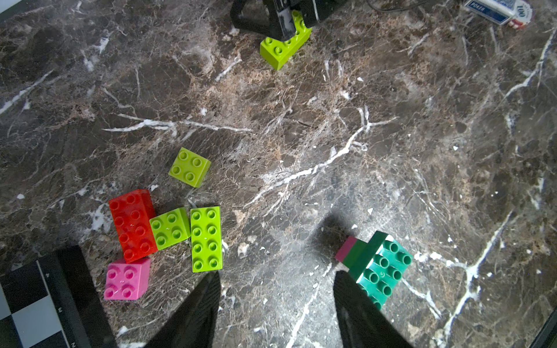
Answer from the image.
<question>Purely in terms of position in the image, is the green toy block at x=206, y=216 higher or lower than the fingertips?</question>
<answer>Higher</answer>
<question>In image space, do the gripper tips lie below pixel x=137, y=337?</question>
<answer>No</answer>
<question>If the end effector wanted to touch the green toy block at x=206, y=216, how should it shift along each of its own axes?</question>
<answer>3.0in to the left; 2.2in down; 4.3in forward</answer>
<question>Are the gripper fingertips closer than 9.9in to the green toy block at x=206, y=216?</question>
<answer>Yes</answer>
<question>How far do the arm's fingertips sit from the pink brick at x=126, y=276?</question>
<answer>7.1in</answer>
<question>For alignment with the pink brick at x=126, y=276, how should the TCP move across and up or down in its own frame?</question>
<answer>5.7in to the left; 3.4in down</answer>
